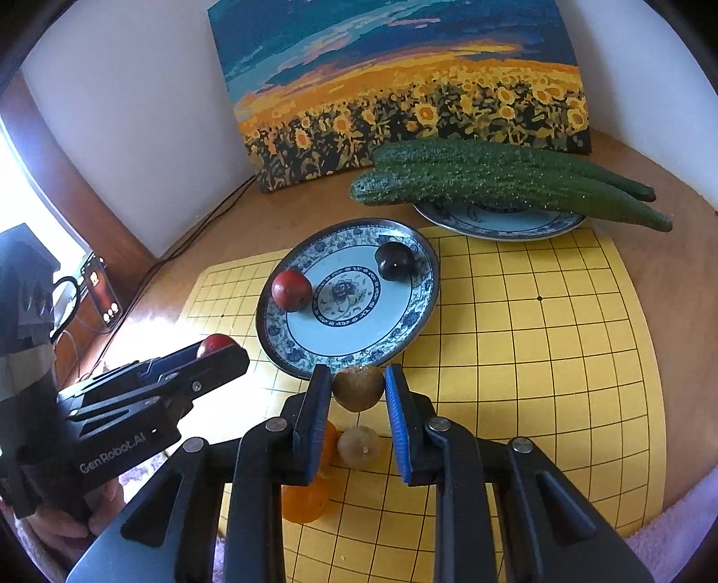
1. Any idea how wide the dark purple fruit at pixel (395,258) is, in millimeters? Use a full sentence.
The dark purple fruit at pixel (395,258) is approximately 26 mm in width.
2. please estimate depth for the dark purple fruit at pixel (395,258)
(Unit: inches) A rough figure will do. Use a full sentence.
The estimated depth of the dark purple fruit at pixel (395,258) from the camera is 7 in.
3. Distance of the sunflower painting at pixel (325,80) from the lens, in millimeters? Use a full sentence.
The sunflower painting at pixel (325,80) lies at roughly 272 mm from the camera.
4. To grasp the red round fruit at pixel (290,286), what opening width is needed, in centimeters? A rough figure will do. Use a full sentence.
The red round fruit at pixel (290,286) is approximately 3 cm in width.
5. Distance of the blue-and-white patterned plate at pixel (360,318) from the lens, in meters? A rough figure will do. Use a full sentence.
Seen from the camera, the blue-and-white patterned plate at pixel (360,318) lies at a depth of 0.20 m.
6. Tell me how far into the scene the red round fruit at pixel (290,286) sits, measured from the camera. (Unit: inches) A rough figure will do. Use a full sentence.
In this image, the depth of the red round fruit at pixel (290,286) is roughly 8 in.
